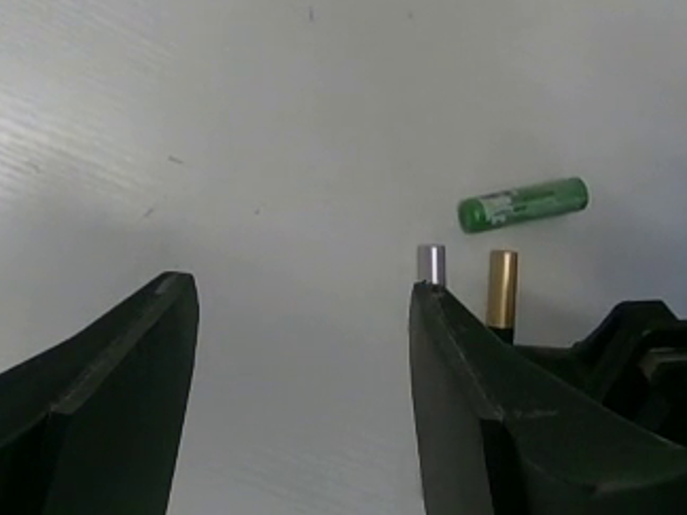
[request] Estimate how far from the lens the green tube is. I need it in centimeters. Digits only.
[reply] 43.2
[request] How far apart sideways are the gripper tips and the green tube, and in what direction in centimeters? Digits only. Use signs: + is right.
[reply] +12.6
